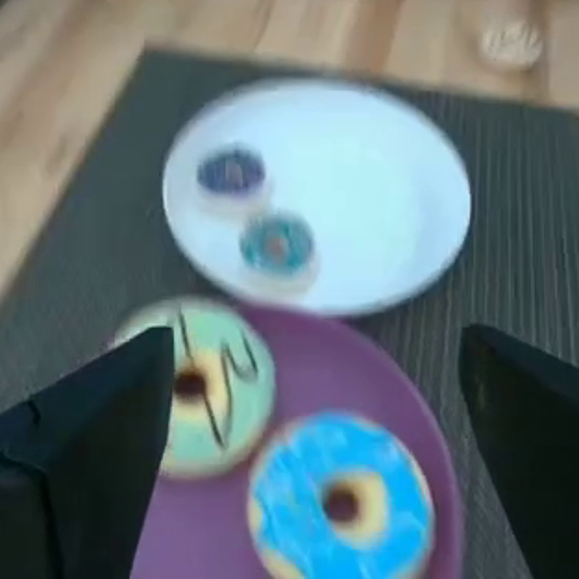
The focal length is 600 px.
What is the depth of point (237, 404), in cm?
28.4
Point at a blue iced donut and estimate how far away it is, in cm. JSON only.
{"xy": [339, 505], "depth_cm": 26.9}
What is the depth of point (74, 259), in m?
0.375
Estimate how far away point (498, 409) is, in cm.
9.0
